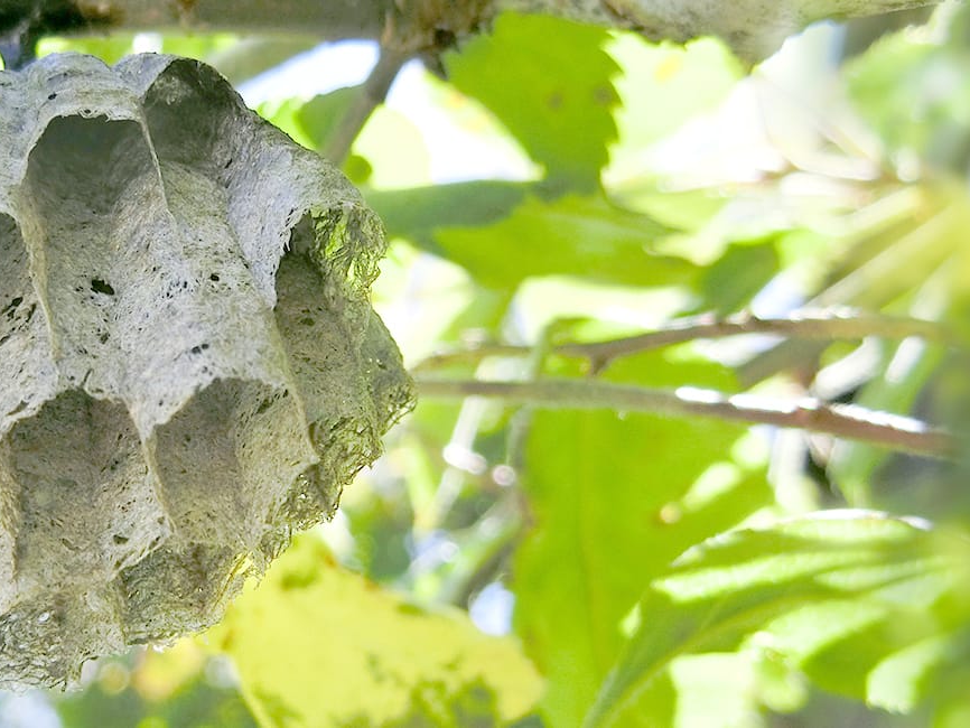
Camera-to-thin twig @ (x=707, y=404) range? 11 centimeters
